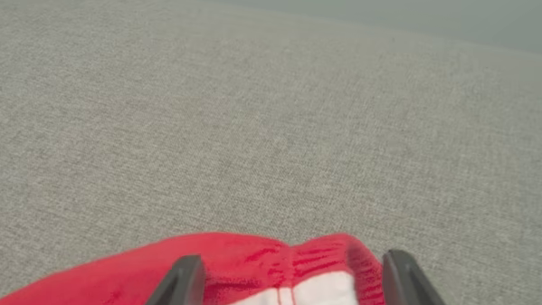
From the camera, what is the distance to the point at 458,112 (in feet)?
0.695

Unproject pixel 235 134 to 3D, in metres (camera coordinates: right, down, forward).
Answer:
(-0.016, -0.008, 0.207)

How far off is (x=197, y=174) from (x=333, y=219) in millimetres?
61

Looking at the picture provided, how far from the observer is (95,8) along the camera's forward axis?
0.313m

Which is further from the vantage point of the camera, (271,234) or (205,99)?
(205,99)

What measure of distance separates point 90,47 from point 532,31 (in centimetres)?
45.3

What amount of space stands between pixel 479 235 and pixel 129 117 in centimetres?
16.4

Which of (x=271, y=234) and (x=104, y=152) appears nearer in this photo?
(x=271, y=234)

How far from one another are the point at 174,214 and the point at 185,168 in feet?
0.078

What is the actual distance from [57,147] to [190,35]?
0.351 ft

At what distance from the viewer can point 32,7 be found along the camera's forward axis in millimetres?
320

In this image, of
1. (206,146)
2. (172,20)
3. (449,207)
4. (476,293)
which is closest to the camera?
(476,293)

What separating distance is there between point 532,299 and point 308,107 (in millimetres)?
125

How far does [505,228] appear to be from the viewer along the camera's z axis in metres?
0.163

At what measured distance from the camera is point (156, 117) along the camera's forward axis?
0.219 metres

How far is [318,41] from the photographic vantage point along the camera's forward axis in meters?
0.266

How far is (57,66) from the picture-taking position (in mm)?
260

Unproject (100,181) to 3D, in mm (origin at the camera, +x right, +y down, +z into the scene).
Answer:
(-72, 13, 192)

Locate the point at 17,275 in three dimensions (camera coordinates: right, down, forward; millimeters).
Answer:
(-92, 45, 162)

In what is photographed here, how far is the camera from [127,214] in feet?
0.582

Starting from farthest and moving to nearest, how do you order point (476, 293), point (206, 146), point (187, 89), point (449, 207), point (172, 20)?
point (172, 20), point (187, 89), point (206, 146), point (449, 207), point (476, 293)

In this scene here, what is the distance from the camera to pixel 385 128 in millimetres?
206

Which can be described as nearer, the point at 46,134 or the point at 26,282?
the point at 26,282
